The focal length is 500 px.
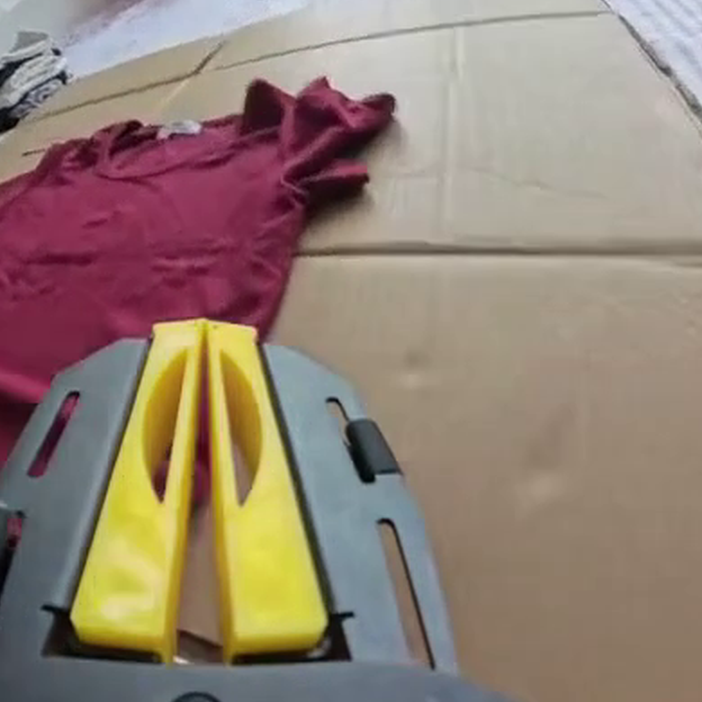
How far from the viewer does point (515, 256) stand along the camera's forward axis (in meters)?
0.315

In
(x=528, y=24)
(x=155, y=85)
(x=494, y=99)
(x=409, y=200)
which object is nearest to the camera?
(x=409, y=200)

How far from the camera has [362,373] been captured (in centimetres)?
28.2

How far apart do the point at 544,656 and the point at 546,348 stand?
0.151 m

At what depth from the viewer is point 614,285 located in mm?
285

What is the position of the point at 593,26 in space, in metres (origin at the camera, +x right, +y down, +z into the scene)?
(0.330, -0.384, 0.533)

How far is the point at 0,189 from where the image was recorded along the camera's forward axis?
58.2cm

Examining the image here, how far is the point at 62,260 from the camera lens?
1.360ft

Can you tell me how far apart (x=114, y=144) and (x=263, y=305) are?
1.354 feet

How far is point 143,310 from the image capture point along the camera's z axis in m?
0.342

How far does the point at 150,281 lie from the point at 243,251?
7.9cm

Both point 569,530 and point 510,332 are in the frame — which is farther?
point 510,332

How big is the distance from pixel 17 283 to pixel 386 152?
37.3 cm

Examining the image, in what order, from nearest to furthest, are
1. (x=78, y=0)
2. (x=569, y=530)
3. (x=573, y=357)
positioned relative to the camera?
(x=569, y=530) → (x=573, y=357) → (x=78, y=0)

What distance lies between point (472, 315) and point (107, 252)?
1.028ft

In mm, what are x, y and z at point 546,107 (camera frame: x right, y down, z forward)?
(189, -212, 423)

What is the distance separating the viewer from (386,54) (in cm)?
58.4

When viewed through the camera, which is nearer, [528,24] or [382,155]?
[382,155]

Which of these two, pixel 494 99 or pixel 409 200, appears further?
pixel 494 99

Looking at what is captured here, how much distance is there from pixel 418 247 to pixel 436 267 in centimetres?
2.3

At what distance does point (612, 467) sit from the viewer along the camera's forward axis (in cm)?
22.2

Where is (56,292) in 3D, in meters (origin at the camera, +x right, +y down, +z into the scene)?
(-0.253, -0.051, 0.383)

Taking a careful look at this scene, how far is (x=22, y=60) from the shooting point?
92.3cm
